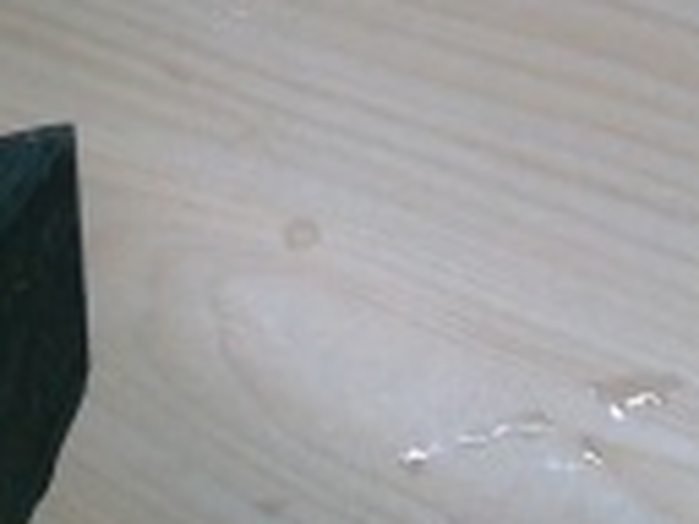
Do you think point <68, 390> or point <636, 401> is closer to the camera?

Point <68, 390>

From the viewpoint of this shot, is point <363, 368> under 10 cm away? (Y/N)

N

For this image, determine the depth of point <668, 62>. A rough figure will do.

Roughly 25 cm

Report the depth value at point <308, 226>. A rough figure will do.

Roughly 22 cm

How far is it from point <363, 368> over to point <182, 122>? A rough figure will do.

Roughly 7 cm

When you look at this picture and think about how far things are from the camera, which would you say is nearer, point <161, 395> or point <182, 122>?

Point <161, 395>

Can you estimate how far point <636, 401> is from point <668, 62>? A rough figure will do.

Roughly 8 cm

